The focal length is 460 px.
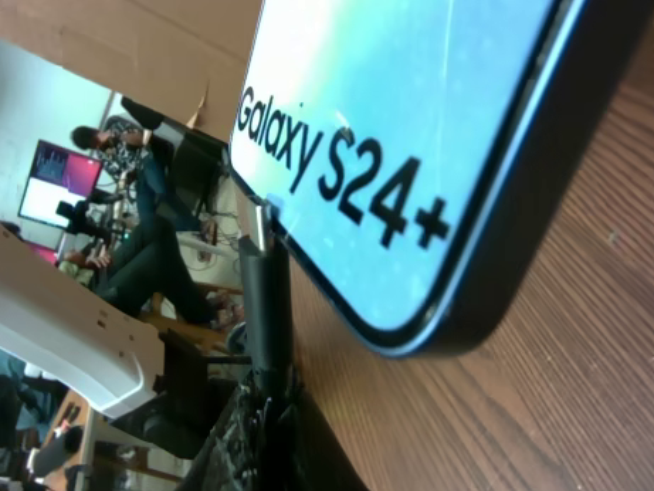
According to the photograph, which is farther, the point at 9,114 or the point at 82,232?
the point at 9,114

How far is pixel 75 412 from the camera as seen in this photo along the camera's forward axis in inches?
61.93

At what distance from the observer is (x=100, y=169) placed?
268.1 centimetres

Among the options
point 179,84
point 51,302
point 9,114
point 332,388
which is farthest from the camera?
point 9,114

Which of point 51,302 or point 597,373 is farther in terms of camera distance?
point 51,302

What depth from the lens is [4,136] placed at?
329.4 centimetres

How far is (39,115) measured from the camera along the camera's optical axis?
3.34 m

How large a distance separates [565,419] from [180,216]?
3.26m

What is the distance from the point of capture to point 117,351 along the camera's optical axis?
1.099 feet

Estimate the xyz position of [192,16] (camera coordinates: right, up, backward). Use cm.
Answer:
(-22.4, 38.0, -73.9)

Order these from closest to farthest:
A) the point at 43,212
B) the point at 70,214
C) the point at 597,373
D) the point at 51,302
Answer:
the point at 597,373, the point at 51,302, the point at 70,214, the point at 43,212

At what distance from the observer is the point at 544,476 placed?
9.91 inches

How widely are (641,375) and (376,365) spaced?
0.629ft

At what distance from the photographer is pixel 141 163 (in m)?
3.33

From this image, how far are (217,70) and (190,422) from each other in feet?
2.02

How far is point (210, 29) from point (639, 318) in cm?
74.0

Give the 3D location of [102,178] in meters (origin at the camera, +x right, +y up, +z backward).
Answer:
(-1.441, 0.433, -2.832)

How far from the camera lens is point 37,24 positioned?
67.1cm

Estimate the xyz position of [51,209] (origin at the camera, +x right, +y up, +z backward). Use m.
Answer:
(-1.564, 0.205, -2.475)

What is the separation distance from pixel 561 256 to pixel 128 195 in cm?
303.2

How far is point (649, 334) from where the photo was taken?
234 mm

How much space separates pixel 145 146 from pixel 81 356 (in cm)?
338.8

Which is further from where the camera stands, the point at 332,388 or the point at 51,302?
the point at 332,388
